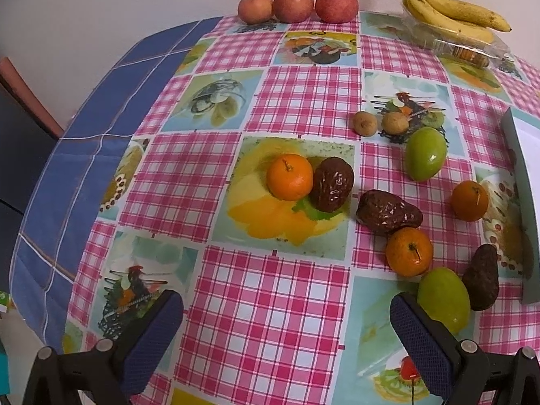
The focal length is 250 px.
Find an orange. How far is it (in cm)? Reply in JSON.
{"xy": [290, 174], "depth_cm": 19.1}
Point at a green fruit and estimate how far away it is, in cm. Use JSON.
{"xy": [443, 296], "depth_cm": 13.6}
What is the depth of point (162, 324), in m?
0.084
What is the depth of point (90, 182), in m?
0.271
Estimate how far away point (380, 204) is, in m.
0.172
